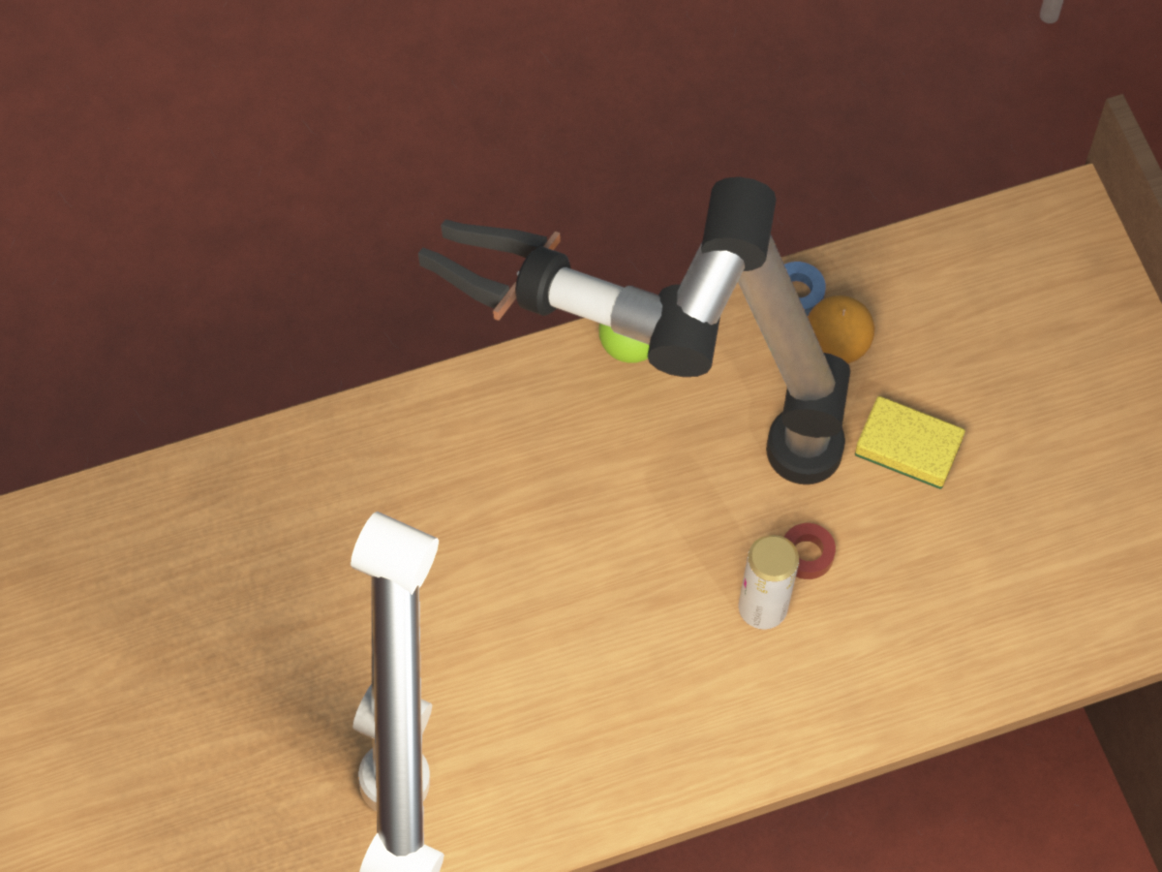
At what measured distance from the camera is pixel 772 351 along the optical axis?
3583 millimetres

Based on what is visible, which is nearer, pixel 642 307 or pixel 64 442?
pixel 642 307

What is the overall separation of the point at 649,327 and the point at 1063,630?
0.631 metres

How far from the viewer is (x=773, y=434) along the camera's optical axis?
378.3 centimetres

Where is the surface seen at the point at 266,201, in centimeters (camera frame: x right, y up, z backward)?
(-44.4, 33.2, -493.0)

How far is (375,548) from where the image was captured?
310.6cm

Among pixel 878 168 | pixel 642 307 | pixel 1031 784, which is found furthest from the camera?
pixel 878 168

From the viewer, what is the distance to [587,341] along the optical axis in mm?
3864

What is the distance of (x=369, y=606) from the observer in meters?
3.713

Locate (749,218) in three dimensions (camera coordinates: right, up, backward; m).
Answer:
(0.162, 0.210, -3.371)

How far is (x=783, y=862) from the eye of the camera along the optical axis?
452.3 centimetres

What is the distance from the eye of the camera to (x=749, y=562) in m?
3.608

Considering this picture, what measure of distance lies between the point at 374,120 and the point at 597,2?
0.383 m

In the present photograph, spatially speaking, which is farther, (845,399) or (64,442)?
(64,442)

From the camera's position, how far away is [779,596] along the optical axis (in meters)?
3.640

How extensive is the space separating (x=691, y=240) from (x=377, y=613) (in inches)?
74.10

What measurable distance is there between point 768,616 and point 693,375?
14.34 inches

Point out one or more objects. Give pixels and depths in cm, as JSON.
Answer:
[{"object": "can", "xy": [768, 581], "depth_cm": 360.3}]
